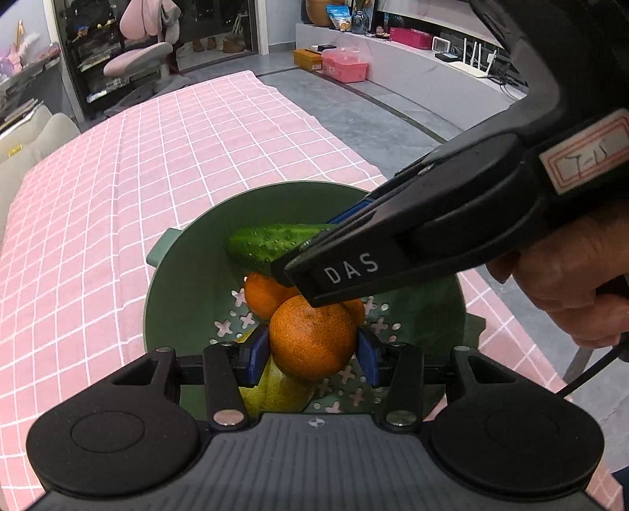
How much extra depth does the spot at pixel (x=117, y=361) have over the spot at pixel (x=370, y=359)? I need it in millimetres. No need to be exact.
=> 99
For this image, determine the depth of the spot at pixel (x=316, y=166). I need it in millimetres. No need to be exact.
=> 370
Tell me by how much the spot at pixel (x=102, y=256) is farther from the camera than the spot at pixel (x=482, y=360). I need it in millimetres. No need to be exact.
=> 199
